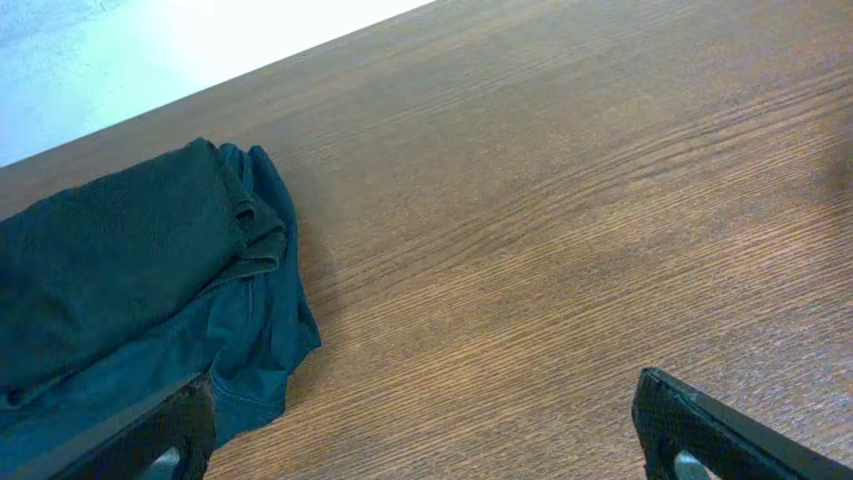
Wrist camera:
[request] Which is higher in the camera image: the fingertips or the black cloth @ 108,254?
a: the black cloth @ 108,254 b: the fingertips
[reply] a: the black cloth @ 108,254
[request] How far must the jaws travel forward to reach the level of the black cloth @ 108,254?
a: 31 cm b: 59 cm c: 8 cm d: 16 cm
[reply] d: 16 cm
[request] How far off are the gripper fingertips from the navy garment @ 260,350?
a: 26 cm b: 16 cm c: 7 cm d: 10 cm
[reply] b: 16 cm
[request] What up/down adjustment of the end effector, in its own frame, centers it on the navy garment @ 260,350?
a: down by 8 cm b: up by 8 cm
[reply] a: down by 8 cm
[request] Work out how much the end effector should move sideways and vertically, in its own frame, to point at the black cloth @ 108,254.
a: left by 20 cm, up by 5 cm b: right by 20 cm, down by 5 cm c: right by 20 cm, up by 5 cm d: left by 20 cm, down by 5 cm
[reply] d: left by 20 cm, down by 5 cm
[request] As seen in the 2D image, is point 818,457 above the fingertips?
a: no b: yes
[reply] a: no
